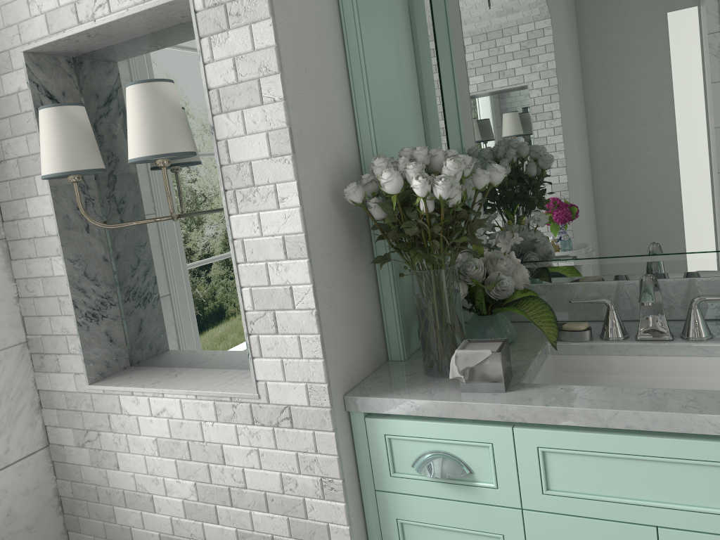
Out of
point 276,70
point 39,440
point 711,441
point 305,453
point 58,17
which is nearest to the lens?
point 711,441

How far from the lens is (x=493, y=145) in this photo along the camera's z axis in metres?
2.13

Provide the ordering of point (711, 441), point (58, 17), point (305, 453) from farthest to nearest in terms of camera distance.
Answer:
point (58, 17) > point (305, 453) > point (711, 441)

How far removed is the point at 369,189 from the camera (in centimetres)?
173

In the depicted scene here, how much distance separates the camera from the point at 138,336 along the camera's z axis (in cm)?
219

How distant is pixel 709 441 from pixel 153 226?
66.0 inches

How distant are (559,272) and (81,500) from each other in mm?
1840

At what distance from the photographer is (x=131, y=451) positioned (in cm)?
203

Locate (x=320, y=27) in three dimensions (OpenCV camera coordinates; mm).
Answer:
(-109, -601, 1734)

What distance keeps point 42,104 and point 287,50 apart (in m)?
0.93

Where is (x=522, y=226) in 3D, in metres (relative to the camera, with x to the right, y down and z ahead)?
(0.55, -0.06, 2.13)

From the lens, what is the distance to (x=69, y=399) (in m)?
2.13

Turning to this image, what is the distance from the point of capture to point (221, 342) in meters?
2.02

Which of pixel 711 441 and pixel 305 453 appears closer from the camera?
pixel 711 441

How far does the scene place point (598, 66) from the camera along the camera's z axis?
6.36 feet

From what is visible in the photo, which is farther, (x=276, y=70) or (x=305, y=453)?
(x=305, y=453)

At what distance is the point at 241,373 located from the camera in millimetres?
1963

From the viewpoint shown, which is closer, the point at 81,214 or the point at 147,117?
the point at 147,117

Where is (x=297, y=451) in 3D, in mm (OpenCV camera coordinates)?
(-172, 574, 1721)

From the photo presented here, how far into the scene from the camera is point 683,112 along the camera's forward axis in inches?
73.1

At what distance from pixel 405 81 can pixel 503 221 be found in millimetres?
585

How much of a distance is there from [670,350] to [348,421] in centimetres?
93

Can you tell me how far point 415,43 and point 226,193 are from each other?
0.93 m
